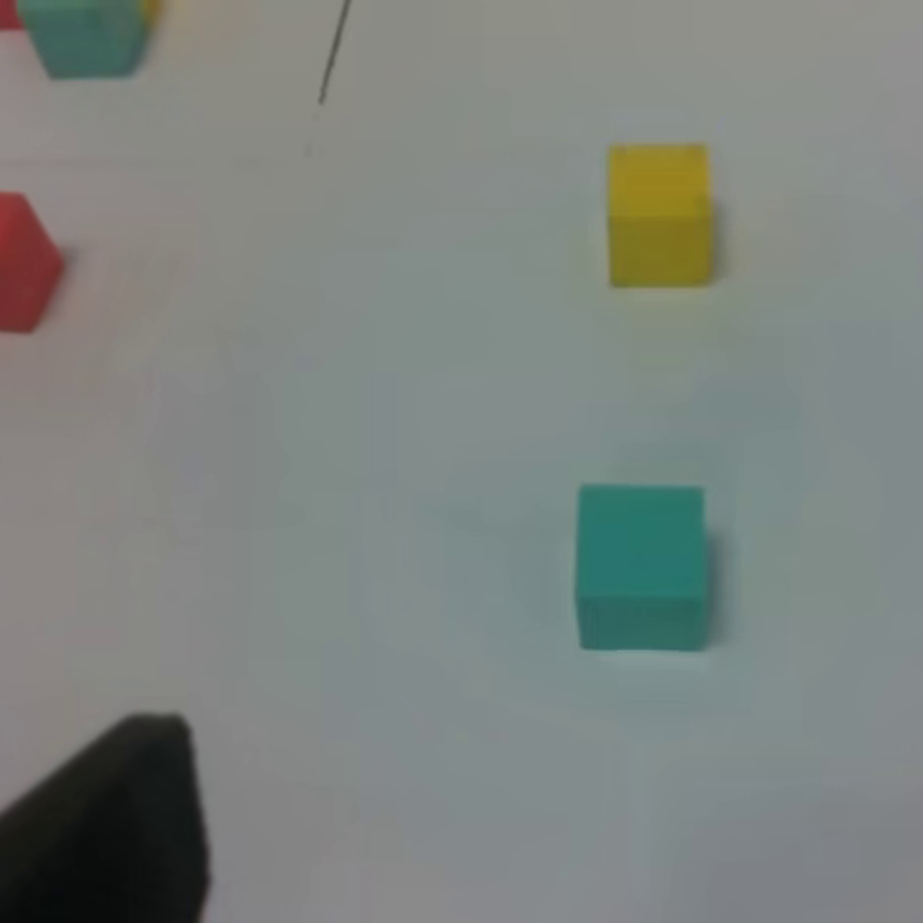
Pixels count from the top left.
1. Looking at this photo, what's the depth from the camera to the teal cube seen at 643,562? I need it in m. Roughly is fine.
0.36 m
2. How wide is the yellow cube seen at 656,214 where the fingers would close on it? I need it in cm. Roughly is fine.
4 cm
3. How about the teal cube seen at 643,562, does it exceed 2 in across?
No
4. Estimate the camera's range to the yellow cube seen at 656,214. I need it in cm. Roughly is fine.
45 cm
